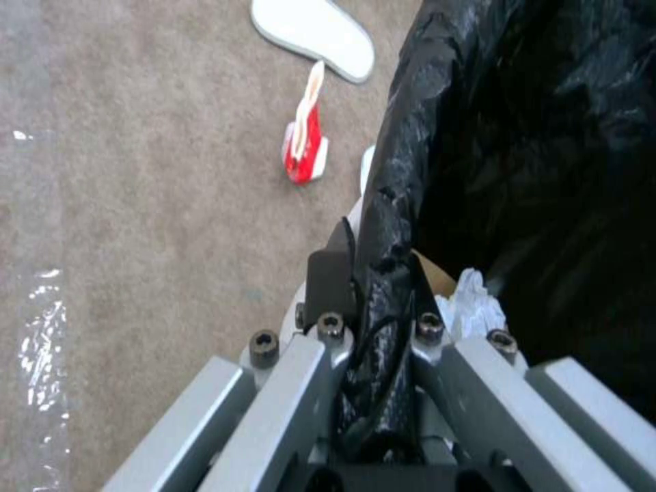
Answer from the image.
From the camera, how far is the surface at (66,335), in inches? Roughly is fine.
16 inches
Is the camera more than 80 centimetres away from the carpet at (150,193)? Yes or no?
No
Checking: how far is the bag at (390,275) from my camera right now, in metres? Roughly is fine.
0.11 metres
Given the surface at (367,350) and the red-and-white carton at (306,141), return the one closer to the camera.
The surface at (367,350)
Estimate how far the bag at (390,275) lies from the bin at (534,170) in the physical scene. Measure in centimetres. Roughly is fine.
13 centimetres
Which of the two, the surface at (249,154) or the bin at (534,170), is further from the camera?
The surface at (249,154)
